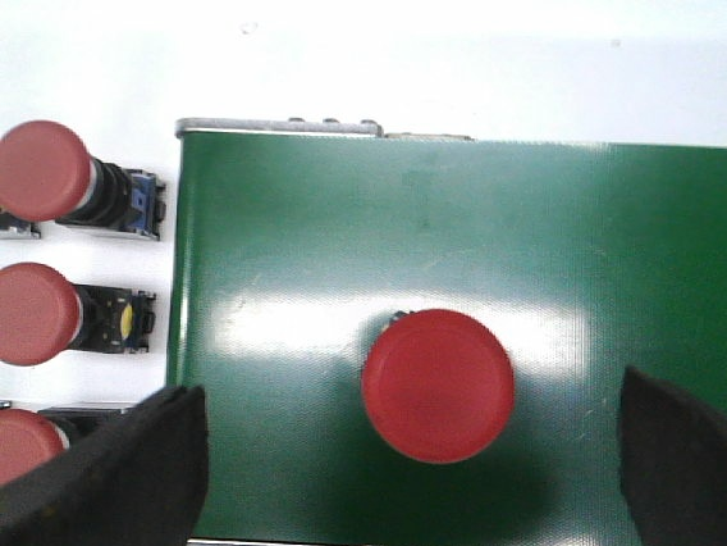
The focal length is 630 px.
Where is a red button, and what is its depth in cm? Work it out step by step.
Position in the image: (437, 378)
Edges: (438, 309), (438, 462)
Span in the image = 462 - 309 = 153 px
True span ≈ 3.8 cm
Distance = focal length · true span / span in the image = 630 · 3.8 / 153 = 15.6 cm
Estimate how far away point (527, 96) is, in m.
0.307
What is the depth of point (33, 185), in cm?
23.3
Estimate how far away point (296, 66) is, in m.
0.312
